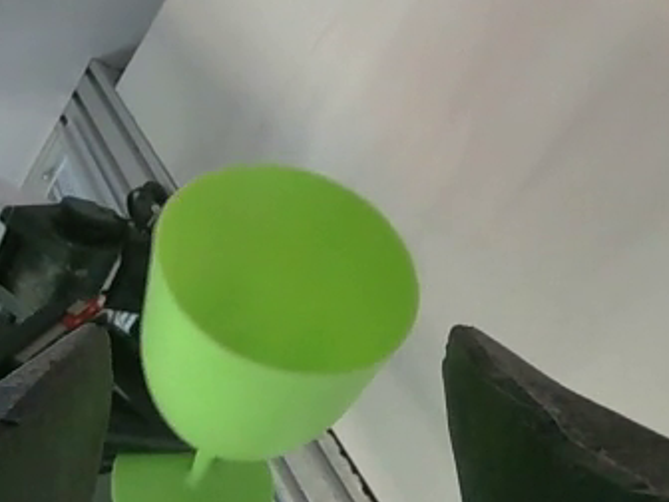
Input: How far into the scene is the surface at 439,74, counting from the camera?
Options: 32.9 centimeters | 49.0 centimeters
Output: 49.0 centimeters
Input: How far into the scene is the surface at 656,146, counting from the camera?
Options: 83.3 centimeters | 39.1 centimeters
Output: 39.1 centimeters
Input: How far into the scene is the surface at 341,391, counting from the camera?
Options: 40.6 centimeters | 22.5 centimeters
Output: 22.5 centimeters
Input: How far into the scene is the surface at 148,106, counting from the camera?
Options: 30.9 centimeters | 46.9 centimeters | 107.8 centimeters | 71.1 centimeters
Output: 71.1 centimeters
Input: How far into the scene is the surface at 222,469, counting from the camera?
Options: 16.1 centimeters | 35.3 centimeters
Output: 35.3 centimeters
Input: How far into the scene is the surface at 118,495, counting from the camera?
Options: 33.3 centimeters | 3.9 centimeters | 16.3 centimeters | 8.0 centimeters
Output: 33.3 centimeters
